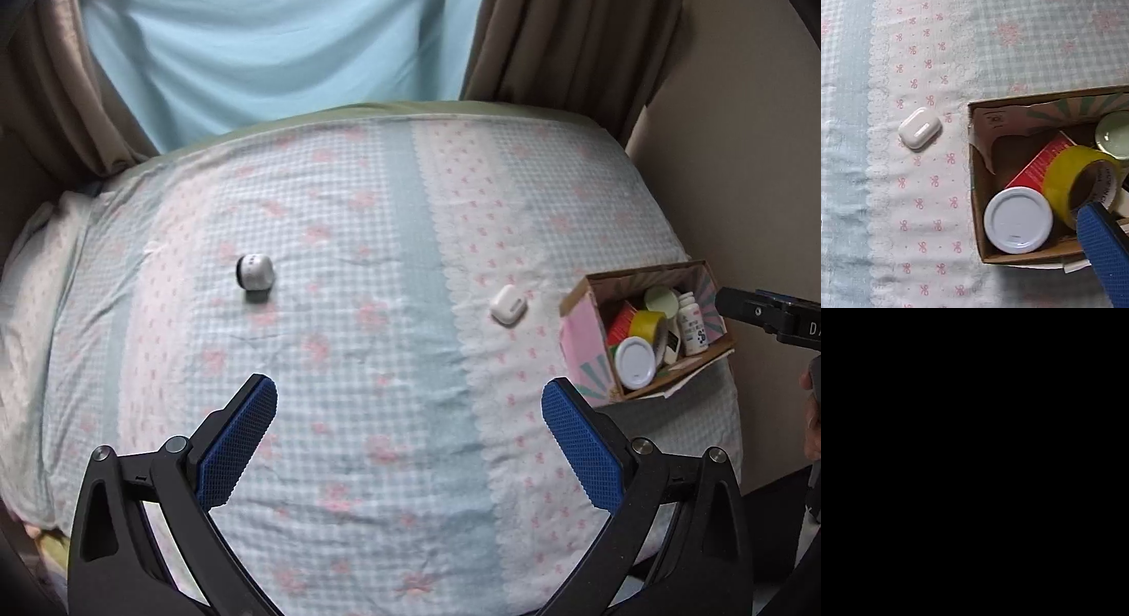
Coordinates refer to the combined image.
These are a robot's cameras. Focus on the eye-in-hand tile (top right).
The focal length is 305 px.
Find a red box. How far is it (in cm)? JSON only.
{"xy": [1033, 167], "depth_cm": 33.5}
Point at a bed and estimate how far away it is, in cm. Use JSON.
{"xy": [897, 28], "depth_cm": 48.7}
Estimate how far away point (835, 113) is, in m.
0.461
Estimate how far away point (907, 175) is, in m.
0.406
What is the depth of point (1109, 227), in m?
0.084
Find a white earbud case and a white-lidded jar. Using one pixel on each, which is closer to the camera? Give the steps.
White earbud case: pixel (919, 127), depth ≈ 41.1 cm
White-lidded jar: pixel (1016, 218), depth ≈ 27.3 cm
Depths: 27.3 < 41.1
Answer: white-lidded jar
